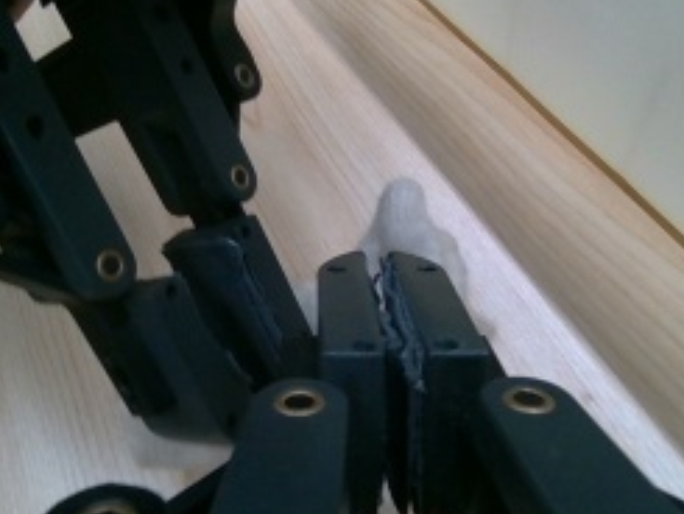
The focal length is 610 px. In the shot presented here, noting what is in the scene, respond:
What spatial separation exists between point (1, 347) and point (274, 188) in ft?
0.32

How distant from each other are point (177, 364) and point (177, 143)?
4.6cm

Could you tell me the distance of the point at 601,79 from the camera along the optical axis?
175 millimetres

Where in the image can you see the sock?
(414, 227)

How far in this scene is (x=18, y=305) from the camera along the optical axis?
0.18m

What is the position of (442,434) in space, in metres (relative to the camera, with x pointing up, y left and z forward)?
(-0.019, -0.011, 0.065)

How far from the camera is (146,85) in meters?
0.12

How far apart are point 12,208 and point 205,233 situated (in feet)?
0.14

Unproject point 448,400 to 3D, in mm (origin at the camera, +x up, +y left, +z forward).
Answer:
(-15, -11, 64)

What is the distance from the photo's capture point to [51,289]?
0.313ft

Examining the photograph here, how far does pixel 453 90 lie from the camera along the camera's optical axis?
22.2cm

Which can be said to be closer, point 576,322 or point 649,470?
point 649,470

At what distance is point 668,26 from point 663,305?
0.241ft

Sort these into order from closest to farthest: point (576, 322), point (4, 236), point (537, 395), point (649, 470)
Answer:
point (537, 395)
point (4, 236)
point (649, 470)
point (576, 322)

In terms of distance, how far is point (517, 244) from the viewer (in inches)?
7.26

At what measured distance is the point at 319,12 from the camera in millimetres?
253

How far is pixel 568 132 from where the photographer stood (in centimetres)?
20.3

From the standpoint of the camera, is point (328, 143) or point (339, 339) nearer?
point (339, 339)
